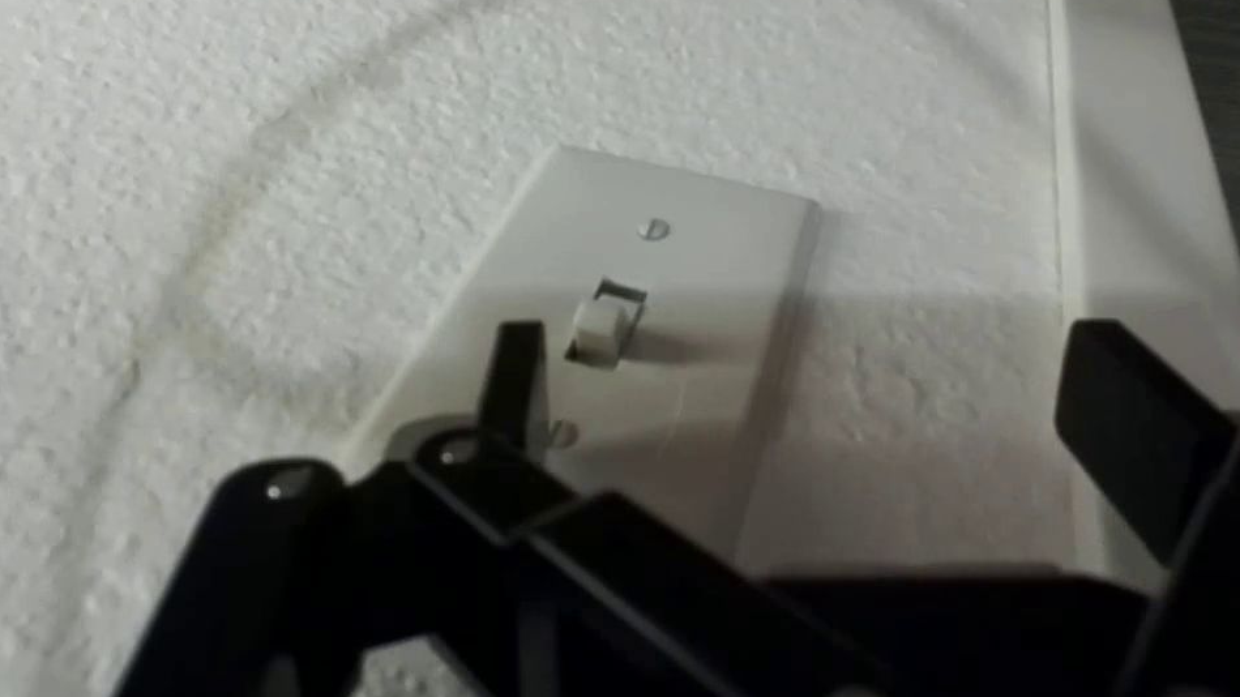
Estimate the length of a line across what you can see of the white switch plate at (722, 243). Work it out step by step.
Actual span: about 6.7 cm
Edges: (458, 289), (774, 380)
Apparent span = sqrt((774 - 458)^2 + (380 - 289)^2) = 329 px
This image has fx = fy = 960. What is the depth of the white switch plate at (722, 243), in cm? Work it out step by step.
Distance = focal length * actual span / apparent span = 960 * 6.7 / 329 = 19.6 cm
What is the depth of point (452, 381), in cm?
17.9
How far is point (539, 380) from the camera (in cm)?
13.6
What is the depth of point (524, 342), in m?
0.14
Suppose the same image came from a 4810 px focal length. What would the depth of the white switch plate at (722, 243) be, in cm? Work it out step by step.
Distance = focal length * actual span / apparent span = 4810 * 6.7 / 329 = 98.0 cm
